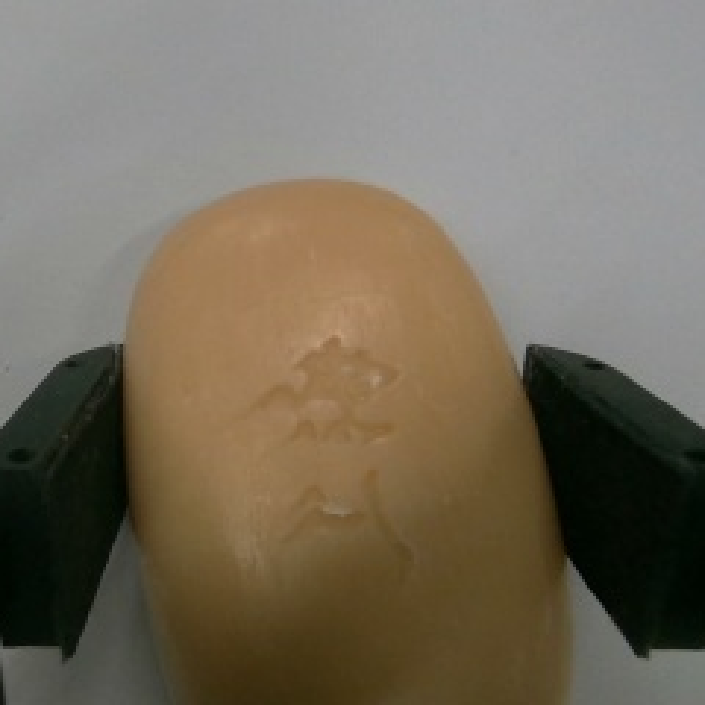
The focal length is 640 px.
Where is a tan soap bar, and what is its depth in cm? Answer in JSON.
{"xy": [348, 515], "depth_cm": 7.1}
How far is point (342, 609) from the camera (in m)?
0.069
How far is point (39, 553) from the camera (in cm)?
6.7
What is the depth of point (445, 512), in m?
0.072
